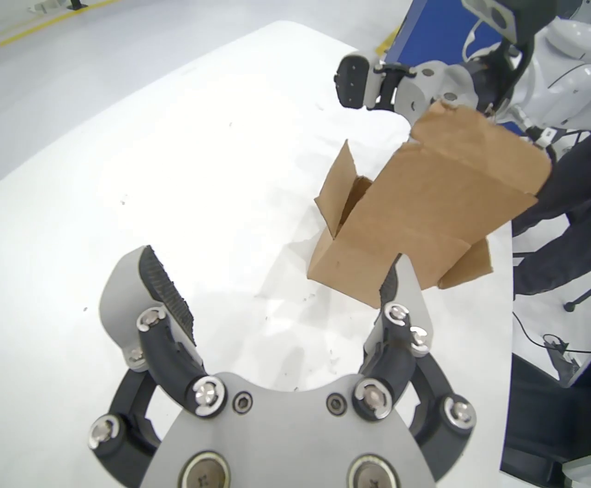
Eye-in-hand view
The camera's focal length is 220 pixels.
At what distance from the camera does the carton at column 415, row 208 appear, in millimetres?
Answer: 130
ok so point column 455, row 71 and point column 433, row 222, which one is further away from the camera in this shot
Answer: point column 455, row 71
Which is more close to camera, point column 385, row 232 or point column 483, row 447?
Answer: point column 385, row 232
